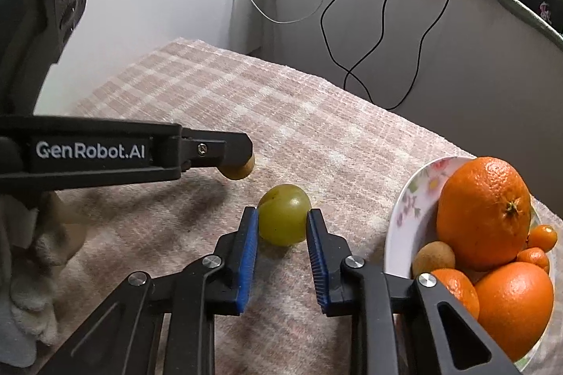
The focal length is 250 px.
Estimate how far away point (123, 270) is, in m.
0.120
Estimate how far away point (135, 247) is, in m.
0.133
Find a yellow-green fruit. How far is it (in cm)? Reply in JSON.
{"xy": [283, 208], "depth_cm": 12.0}
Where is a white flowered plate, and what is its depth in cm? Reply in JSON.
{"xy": [413, 217], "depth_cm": 13.2}
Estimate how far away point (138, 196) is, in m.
0.158
